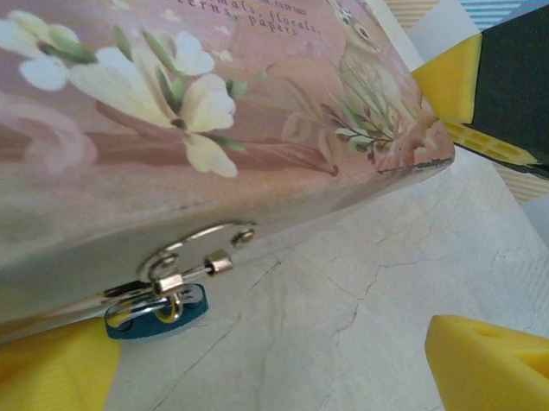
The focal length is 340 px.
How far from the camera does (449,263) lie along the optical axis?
0.913 ft

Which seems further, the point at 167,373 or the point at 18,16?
the point at 167,373

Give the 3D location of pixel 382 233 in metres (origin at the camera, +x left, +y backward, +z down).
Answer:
(-0.075, -0.236, 0.019)

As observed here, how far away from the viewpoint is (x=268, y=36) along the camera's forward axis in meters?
0.081

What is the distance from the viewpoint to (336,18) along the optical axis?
4.43 inches

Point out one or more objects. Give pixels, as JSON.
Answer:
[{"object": "metal clasp", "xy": [191, 257]}]

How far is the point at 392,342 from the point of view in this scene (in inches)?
7.56

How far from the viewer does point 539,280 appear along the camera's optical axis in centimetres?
40.2

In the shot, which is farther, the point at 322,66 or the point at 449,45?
the point at 449,45

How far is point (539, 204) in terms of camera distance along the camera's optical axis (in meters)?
0.535

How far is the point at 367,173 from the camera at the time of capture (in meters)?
0.081

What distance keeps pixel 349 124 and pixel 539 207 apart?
602 millimetres

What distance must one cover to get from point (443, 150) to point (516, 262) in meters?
0.348

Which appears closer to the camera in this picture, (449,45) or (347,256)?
(347,256)

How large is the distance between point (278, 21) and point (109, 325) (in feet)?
0.294

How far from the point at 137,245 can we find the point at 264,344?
108 mm

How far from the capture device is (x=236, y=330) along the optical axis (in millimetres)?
136

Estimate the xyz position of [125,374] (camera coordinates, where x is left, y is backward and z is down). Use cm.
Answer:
(4.7, -10.6, 5.4)
